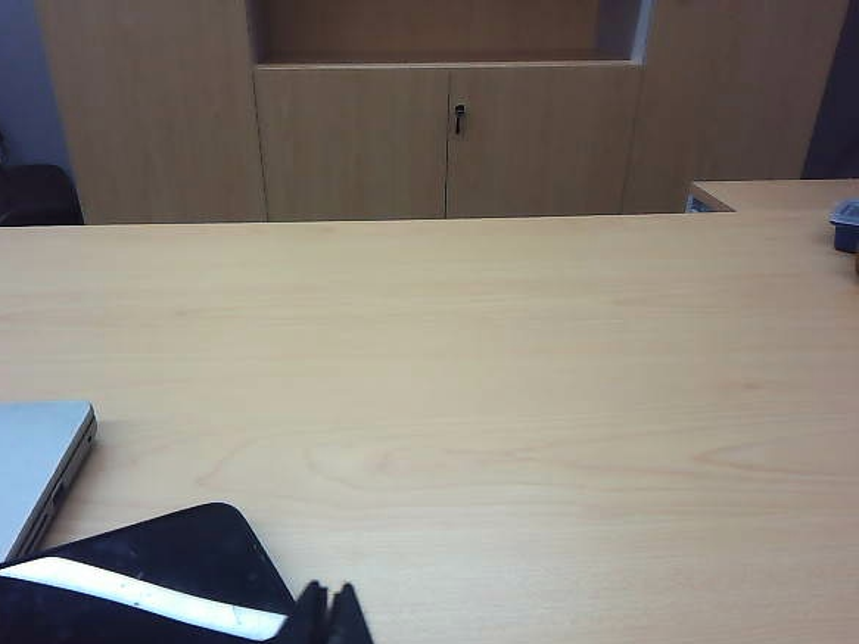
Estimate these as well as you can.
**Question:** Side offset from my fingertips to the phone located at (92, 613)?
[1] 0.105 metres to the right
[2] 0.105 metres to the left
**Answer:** 2

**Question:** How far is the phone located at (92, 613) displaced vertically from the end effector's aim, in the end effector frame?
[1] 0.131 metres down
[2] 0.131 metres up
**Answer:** 1

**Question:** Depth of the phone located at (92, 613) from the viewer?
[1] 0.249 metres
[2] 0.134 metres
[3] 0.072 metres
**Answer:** 1

